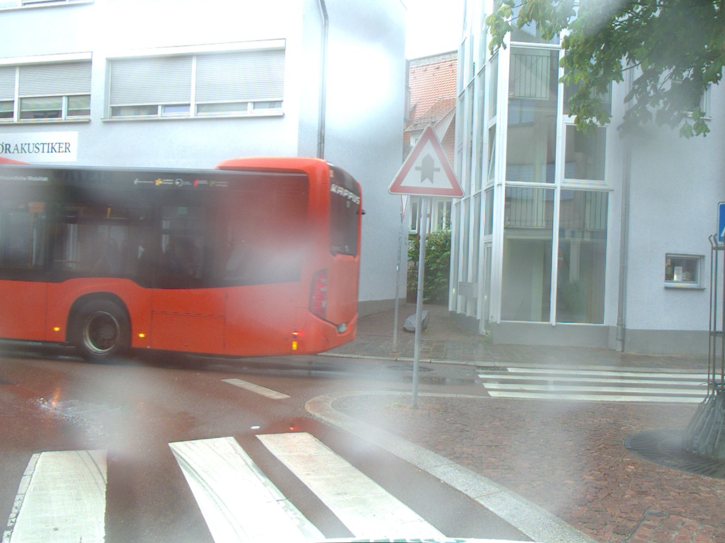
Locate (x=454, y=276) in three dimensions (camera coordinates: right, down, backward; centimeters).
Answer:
(266, 15, -2110)

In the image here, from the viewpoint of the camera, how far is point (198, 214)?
13.0m

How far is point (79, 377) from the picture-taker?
10.2 metres

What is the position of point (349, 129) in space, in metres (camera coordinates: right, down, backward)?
(-0.33, -3.46, -18.69)

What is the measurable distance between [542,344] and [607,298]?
177 centimetres

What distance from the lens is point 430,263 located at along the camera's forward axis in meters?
26.4

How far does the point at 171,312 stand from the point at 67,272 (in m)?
1.80

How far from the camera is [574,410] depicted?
8.05 meters

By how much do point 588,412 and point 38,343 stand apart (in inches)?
308

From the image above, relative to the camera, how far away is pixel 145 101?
17203mm

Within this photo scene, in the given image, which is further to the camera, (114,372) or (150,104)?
(150,104)

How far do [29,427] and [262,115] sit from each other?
26.7ft

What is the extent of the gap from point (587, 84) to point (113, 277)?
7206 millimetres

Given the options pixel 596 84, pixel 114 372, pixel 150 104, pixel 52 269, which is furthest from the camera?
pixel 150 104

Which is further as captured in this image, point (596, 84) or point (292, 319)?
point (292, 319)

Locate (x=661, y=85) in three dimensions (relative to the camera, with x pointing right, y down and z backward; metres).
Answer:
(3.05, -1.81, -7.42)

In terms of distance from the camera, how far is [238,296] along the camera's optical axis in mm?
10405

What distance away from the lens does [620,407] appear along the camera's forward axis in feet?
27.3

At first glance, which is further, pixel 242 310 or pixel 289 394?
pixel 242 310

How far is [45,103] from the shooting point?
18.2 metres

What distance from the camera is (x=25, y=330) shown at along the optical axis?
11.1m

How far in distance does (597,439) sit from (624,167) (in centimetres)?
1056

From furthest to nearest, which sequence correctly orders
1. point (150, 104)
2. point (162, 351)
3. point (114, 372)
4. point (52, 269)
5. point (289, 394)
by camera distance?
point (150, 104) → point (52, 269) → point (162, 351) → point (114, 372) → point (289, 394)
